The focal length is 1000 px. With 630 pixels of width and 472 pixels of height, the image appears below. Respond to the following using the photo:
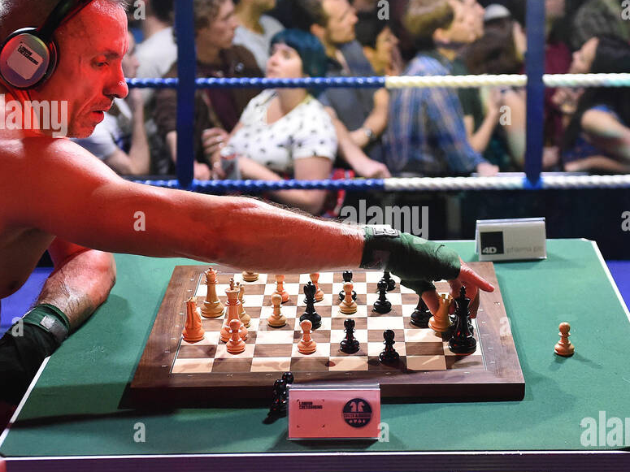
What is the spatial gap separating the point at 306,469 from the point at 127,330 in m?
0.68

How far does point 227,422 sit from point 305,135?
2666 millimetres

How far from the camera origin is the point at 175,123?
14.9 feet

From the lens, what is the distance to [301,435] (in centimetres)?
172

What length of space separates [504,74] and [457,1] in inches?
15.4

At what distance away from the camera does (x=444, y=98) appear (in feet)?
14.4

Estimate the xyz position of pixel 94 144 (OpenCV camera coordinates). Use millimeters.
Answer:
(-942, -393, 4372)

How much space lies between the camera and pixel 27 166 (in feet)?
6.48

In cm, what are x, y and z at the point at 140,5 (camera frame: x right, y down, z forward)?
(-78, -103, 457)

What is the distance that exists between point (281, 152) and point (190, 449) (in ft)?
9.04

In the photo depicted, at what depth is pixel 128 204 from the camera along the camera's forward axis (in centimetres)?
193

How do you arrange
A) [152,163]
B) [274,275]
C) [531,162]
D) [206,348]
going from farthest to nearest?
1. [152,163]
2. [531,162]
3. [274,275]
4. [206,348]

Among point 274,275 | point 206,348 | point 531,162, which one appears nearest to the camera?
point 206,348

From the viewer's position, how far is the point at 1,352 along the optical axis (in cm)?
201

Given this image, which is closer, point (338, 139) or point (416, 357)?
point (416, 357)

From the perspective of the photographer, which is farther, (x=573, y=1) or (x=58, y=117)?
(x=573, y=1)

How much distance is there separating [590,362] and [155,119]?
118 inches

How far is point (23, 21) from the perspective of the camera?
207cm

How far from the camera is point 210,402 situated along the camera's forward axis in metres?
1.87

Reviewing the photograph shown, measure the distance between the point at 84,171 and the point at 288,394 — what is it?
59 cm

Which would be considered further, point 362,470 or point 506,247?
point 506,247

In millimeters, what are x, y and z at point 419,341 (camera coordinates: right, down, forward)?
(215, 218, 2050)

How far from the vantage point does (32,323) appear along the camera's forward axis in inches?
81.8
